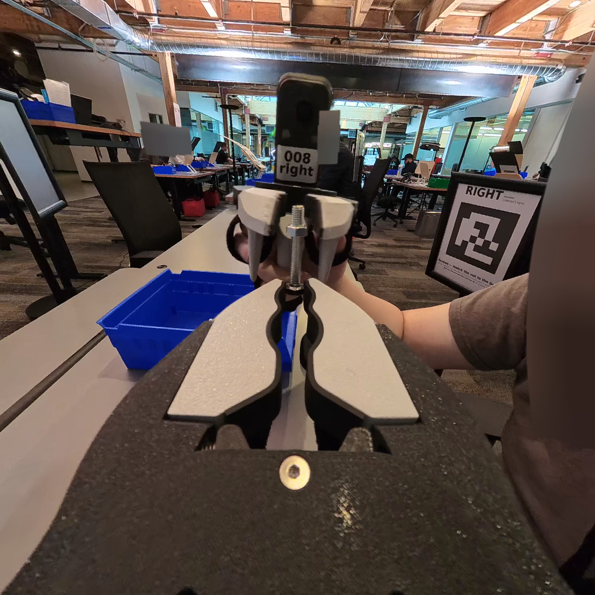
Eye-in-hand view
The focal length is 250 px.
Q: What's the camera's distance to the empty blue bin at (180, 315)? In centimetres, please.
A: 56.9 cm.
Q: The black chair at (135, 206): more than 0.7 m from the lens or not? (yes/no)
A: Yes.
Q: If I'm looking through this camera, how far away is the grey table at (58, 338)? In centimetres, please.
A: 48.6 cm.
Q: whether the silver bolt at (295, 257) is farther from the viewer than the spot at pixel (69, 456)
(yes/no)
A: No.
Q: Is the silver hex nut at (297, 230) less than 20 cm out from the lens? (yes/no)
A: Yes.
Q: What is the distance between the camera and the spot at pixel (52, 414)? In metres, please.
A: 0.347 m.
